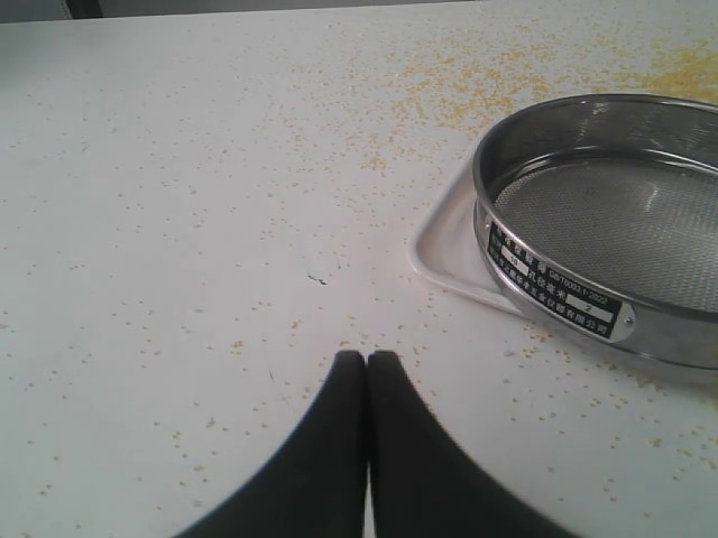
Query: If you measured from the camera, would the spot at pixel (696,58) or the sieve near (561,294) be closer?
Result: I'd say the sieve near (561,294).
Query: What distance is the spot at pixel (606,427) from the camera at?
Result: About 252 millimeters from the camera.
Query: What's farther from the viewpoint: the spot at pixel (333,130) or the spot at pixel (542,165)?
Result: My answer is the spot at pixel (333,130).
Query: What's the distance from my viewpoint to the spot at pixel (68,484)?
Result: The spot at pixel (68,484) sits about 243 millimeters away.
Query: What's the additional depth of the spot at pixel (304,192) compared with the spot at pixel (277,303)?
Result: The spot at pixel (304,192) is farther by 78 millimeters.
Query: distance from the sieve near (561,294) to the spot at pixel (696,58)?
Result: I'd say 378 millimeters.
